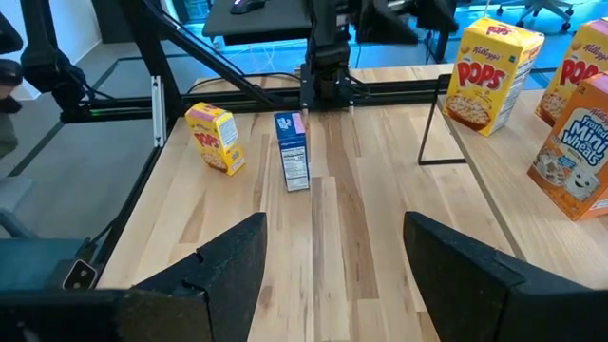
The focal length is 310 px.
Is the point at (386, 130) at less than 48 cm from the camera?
No
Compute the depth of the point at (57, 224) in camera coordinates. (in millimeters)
1582 mm
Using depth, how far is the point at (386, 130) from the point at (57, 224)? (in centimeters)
177.4 cm
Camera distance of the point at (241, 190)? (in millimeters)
562 mm
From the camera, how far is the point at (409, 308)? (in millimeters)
399 mm
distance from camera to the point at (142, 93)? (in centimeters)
249.8 cm
